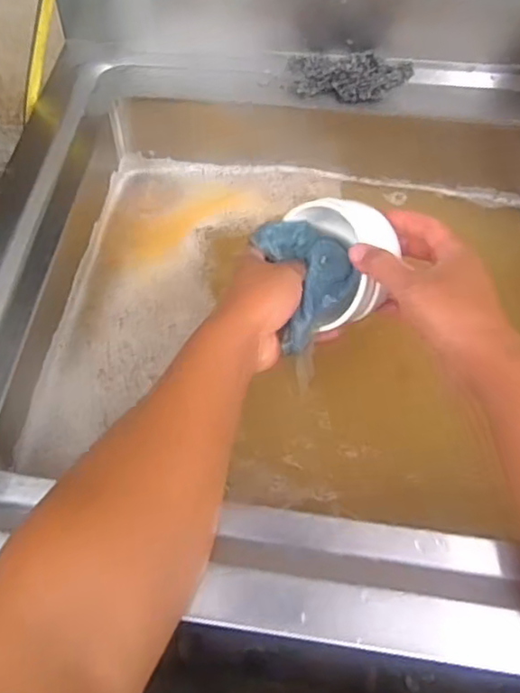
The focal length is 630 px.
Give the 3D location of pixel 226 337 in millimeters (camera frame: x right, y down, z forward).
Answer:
(-25, -9, 454)

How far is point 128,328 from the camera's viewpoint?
588 millimetres

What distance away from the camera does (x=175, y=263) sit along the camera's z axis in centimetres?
63.4

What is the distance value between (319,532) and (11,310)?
0.278 meters

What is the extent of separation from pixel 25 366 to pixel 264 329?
0.624 feet

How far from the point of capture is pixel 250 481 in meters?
0.516

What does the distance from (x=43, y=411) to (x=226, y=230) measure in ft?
0.856

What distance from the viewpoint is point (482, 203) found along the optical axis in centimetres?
68.6

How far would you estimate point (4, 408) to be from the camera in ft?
1.505

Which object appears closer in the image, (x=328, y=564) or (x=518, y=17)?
(x=328, y=564)

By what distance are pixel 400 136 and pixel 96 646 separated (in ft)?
2.149

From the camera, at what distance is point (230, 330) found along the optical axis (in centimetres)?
46.0

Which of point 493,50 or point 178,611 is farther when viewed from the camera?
point 493,50

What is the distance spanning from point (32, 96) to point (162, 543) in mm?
466

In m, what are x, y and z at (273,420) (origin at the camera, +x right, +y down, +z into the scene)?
(0.010, 0.058, 0.547)

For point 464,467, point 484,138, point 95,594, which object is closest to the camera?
point 95,594

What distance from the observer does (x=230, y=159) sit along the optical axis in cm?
81.4

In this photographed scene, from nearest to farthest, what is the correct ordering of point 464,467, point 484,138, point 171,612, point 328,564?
point 171,612 → point 328,564 → point 464,467 → point 484,138

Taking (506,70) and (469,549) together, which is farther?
(506,70)

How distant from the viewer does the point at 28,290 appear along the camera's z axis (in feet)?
1.638

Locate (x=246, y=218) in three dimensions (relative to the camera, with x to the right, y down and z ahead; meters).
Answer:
(-0.015, -0.138, 0.664)

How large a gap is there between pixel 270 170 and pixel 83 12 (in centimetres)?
28.1

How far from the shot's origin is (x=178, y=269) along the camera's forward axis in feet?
2.066
